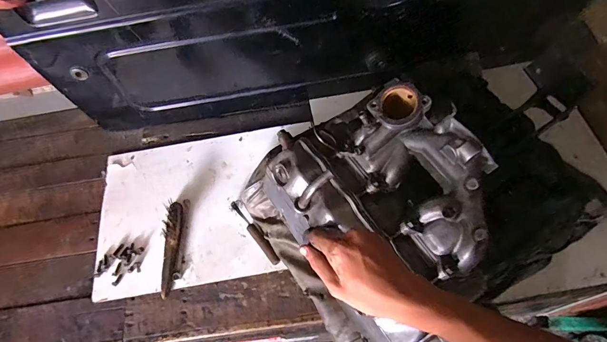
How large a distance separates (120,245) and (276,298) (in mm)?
371

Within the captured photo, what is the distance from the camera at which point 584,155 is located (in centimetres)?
83.3

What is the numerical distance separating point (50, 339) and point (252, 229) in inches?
18.17

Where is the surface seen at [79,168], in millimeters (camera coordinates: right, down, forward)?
(-562, -5, 914)

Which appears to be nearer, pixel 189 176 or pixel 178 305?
pixel 178 305

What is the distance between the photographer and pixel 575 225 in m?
0.702

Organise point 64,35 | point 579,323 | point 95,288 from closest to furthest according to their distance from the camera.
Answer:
point 64,35
point 95,288
point 579,323

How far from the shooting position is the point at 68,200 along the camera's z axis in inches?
35.21

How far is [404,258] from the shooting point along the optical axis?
1.543 ft

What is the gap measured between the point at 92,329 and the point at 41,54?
0.557 m

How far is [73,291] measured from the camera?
2.586 feet

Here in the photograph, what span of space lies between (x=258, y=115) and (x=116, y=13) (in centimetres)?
39.3

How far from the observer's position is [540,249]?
70.6cm

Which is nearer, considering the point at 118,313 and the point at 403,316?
the point at 403,316

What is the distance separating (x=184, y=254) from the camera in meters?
0.794

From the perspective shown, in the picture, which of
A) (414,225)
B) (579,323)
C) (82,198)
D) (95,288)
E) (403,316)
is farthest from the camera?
(579,323)

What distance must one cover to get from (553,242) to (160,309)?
787mm

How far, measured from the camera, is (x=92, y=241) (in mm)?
832

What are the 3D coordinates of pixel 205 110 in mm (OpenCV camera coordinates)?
(-257, -157, 953)

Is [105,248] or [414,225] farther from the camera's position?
[105,248]

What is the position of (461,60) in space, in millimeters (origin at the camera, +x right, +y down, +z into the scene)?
(316, -220, 727)

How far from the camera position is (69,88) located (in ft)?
2.586

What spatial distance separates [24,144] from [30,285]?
15.61 inches
